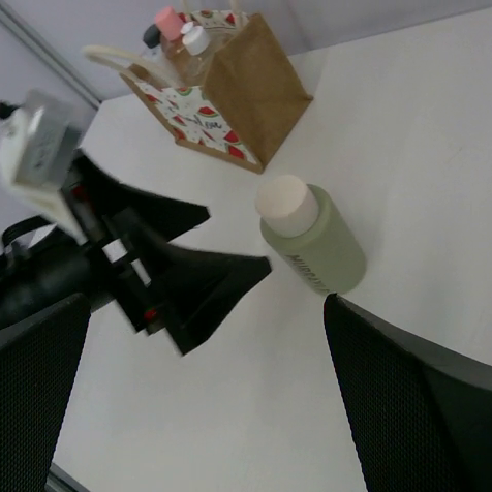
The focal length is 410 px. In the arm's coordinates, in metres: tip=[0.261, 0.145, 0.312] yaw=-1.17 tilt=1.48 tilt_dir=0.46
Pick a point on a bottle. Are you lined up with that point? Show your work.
Bottle: at (303, 226)
Spot straight below the gripper: (393, 419)
Offset right in the image ≈ -0.013 m
Offset up in the image ≈ 0.137 m
Image right, in the arm's axes = (cos(yaw), sin(yaw)) = (cos(-1.17), sin(-1.17)) = (0.390, -0.921)
Image up, in the arm's axes = (-sin(yaw), cos(yaw)) = (0.921, 0.390)
Move = offset right * image right + offset up * image up = -0.013 * (0.390, -0.921) + 0.137 * (0.921, 0.390) = (0.121, 0.065) m
Goal = tip + move = (0.261, 0.145) + (0.121, 0.065) = (0.382, 0.210) m
Distance to move = sqrt(0.121^2 + 0.065^2) = 0.137 m
Lined up (within 0.02 m)? 0.137 >= 0.02, so no
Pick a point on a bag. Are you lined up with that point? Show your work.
Bag: at (237, 118)
Spot straight below the gripper: (393, 419)
Offset right in the image ≈ -0.087 m
Offset up in the image ≈ 0.361 m
Image right, in the arm's axes = (cos(yaw), sin(yaw)) = (cos(-1.17), sin(-1.17)) = (0.390, -0.921)
Image up, in the arm's axes = (-sin(yaw), cos(yaw)) = (0.921, 0.390)
Move = offset right * image right + offset up * image up = -0.087 * (0.390, -0.921) + 0.361 * (0.921, 0.390) = (0.299, 0.221) m
Goal = tip + move = (0.261, 0.145) + (0.299, 0.221) = (0.560, 0.366) m
Distance to move = sqrt(0.299^2 + 0.221^2) = 0.372 m
Lined up (within 0.02 m)? 0.372 >= 0.02, so no
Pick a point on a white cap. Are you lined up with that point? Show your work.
White cap: at (286, 206)
Spot straight below the gripper: (393, 419)
Offset right in the image ≈ -0.016 m
Offset up in the image ≈ 0.146 m
Image right, in the arm's axes = (cos(yaw), sin(yaw)) = (cos(-1.17), sin(-1.17)) = (0.390, -0.921)
Image up, in the arm's axes = (-sin(yaw), cos(yaw)) = (0.921, 0.390)
Move = offset right * image right + offset up * image up = -0.016 * (0.390, -0.921) + 0.146 * (0.921, 0.390) = (0.128, 0.072) m
Goal = tip + move = (0.261, 0.145) + (0.128, 0.072) = (0.389, 0.217) m
Distance to move = sqrt(0.128^2 + 0.072^2) = 0.147 m
Lined up (within 0.02 m)? 0.147 >= 0.02, so no
